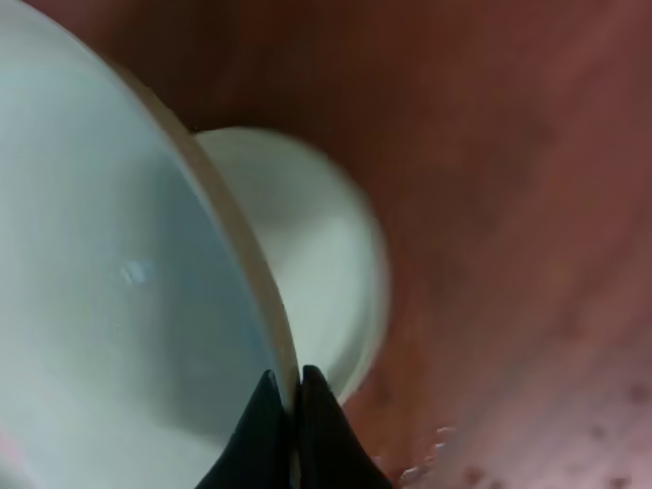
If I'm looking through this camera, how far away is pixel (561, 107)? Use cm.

22.8 centimetres

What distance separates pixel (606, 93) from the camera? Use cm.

22.4 centimetres

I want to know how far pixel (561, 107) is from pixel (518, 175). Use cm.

3.8 centimetres

